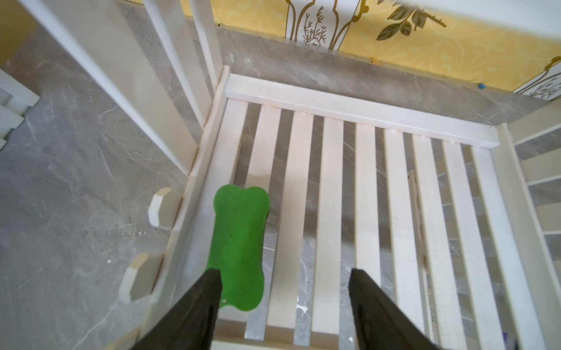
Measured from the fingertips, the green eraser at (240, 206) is 5.9cm away.
